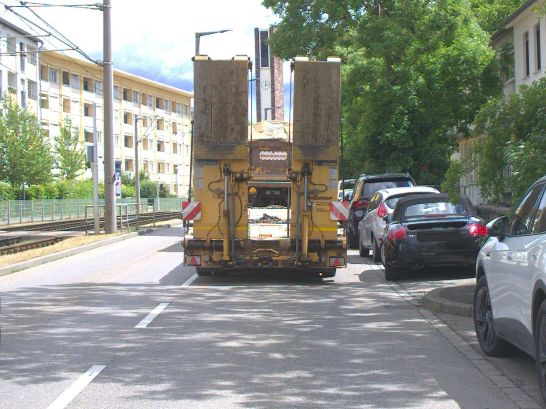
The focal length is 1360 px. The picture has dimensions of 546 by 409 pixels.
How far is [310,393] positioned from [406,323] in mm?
5080

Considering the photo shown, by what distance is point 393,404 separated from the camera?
31.4ft

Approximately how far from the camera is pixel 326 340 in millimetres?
13561

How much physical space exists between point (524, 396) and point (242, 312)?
6.95m

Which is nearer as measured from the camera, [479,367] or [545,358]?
[545,358]

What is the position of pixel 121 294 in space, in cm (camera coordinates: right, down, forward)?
(-213, 126, 1920)

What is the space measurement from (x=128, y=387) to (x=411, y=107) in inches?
1435

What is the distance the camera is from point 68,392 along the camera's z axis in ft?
33.2

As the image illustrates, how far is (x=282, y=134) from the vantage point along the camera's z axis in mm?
31778

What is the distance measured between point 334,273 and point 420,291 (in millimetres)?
2986

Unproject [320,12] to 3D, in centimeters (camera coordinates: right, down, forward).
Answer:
(161, -643, 4597)

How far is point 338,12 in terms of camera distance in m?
43.9

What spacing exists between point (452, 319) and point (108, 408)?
6877 millimetres

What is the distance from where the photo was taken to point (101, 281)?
856 inches

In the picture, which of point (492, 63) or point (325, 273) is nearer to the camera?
point (325, 273)

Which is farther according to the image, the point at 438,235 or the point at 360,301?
the point at 438,235

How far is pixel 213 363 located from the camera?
11740mm

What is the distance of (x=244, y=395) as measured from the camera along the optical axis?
9923 mm

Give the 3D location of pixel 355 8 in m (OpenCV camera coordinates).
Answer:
(2.64, -6.27, 43.71)

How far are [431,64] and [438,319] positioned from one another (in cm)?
3386

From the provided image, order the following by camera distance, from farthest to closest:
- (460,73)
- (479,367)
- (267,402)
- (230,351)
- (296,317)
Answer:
(460,73)
(296,317)
(230,351)
(479,367)
(267,402)

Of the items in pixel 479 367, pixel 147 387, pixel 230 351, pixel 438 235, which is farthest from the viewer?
pixel 438 235

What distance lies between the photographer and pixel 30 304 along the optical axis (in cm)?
1742
